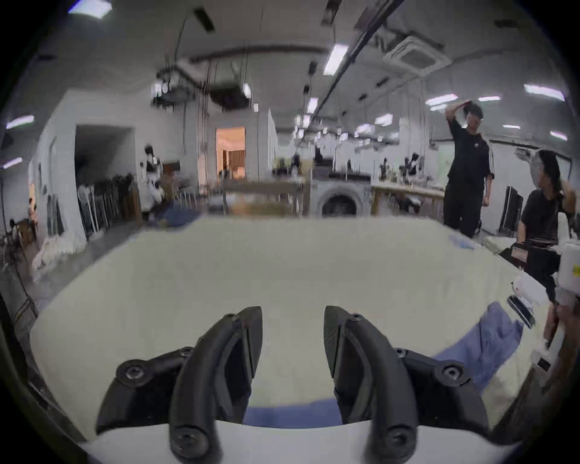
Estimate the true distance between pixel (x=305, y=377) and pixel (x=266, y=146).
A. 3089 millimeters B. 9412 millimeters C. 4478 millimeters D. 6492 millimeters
D
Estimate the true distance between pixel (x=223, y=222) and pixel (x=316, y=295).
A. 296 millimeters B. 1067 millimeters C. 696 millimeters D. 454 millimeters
C
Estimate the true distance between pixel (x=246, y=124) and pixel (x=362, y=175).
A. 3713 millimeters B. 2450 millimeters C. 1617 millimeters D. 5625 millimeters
D
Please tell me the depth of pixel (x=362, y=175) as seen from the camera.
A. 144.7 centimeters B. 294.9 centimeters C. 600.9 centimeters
A
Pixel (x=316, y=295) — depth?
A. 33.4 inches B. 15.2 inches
B
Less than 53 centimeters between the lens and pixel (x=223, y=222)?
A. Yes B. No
B
